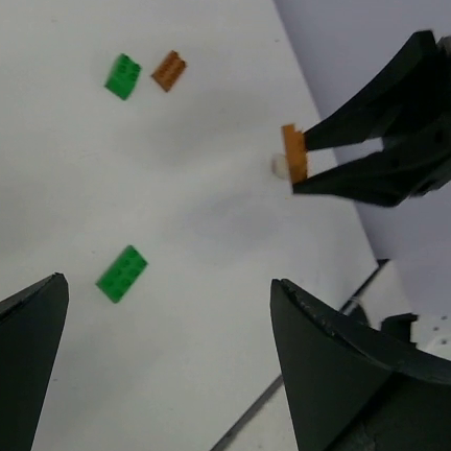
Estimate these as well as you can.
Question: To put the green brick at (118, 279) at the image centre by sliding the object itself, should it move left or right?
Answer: Right

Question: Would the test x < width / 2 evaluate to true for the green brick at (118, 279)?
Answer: Yes

